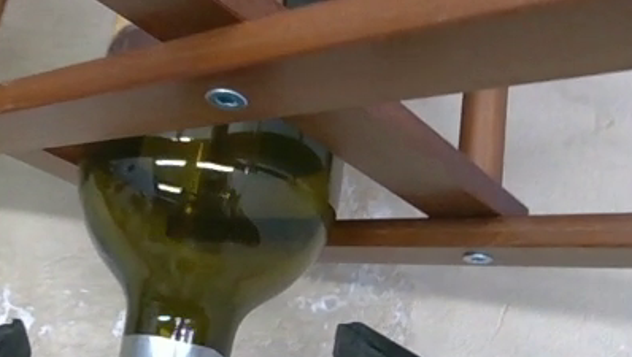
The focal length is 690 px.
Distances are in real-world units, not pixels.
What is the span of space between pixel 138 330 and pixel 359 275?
0.410ft

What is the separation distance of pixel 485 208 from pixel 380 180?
0.031 m

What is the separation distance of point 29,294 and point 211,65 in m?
0.175

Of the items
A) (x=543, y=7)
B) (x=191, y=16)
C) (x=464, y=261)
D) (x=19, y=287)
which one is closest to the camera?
(x=543, y=7)

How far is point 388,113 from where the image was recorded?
5.89 inches

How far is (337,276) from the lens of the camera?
0.917 feet

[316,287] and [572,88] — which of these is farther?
[572,88]

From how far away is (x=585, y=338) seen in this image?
0.295m

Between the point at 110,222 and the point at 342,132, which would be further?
the point at 110,222

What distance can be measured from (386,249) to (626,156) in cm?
16.4

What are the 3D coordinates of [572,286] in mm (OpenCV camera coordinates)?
(101, 43, 300)

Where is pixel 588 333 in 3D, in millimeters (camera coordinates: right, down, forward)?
(105, 62, 296)

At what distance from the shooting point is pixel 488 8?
0.312ft

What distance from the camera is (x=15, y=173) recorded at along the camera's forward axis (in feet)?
0.861

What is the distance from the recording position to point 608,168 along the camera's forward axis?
1.058 ft

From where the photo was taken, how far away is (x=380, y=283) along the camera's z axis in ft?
0.928

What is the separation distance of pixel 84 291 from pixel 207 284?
104 millimetres

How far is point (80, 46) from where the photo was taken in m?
0.285

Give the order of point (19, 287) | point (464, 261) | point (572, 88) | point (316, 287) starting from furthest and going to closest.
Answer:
point (572, 88), point (316, 287), point (19, 287), point (464, 261)

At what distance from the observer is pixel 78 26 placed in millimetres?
288

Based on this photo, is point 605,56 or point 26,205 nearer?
point 605,56

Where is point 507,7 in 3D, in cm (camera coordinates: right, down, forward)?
(2.4, -2.2, 9.4)

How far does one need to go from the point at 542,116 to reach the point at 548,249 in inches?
5.76
